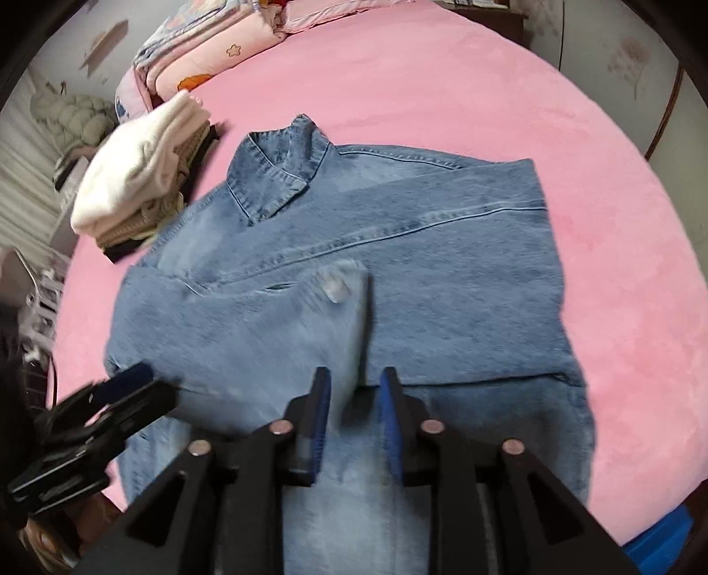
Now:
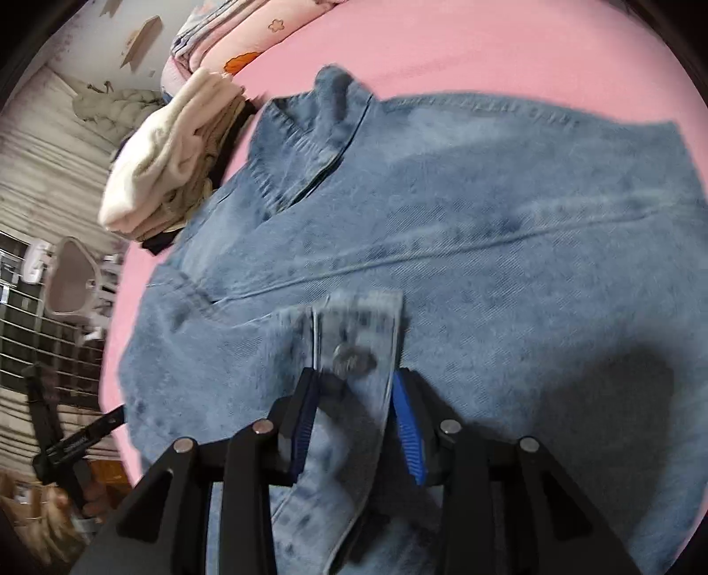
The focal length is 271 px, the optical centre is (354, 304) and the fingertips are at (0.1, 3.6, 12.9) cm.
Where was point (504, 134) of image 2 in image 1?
[415, 175]
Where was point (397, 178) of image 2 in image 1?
[349, 201]
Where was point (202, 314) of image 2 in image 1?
[199, 294]
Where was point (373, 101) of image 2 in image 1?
[330, 147]
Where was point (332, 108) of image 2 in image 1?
[303, 150]
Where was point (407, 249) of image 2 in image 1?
[357, 240]
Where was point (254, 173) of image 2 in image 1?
[234, 191]
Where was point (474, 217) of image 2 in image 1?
[394, 221]
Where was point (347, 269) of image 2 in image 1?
[320, 253]
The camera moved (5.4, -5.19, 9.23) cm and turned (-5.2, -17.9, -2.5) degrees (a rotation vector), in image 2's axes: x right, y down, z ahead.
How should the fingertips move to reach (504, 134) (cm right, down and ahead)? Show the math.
In image 1: (415, 175)
Lens distortion: too large to triangulate
Depth by eye ≈ 12.0 cm
Right of the camera ≈ 9.0 cm
Down from the camera ≈ -10.2 cm
Offset = (right, down, depth) − fingertips = (9.0, -10.2, 12.0) − (0.1, 3.6, 12.9) = (8.9, -13.8, -0.9) cm
Would closing now pinch that exact spot? no
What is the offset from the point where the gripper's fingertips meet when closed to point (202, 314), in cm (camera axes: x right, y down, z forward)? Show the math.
In image 1: (199, 294)
Lens distortion: significant, but it mostly cancels in the depth
With the camera's turn undone = (199, 294) rotated by (5.2, 17.9, 2.5) degrees = (297, 267)
Shift in x = 297 − 202 = 95 px
Pixels from centre = 297 − 354 = -57 px
Depth = (focal length × move right − pixels from centre × move ahead) / shift = (271 × 5.4 − (-57) × 9.23) / 95 = (1463.4 − (-526.11)) / 95 = 1989.51 / 95 = 20.9 cm
Right of the camera ≈ -13.3 cm
Down from the camera ≈ 0.9 cm
Offset = (right, down, depth) − fingertips = (-13.3, 0.9, 20.9) − (0.1, 3.6, 12.9) = (-13.4, -2.7, 8.0) cm
Would closing now pinch that exact spot? no
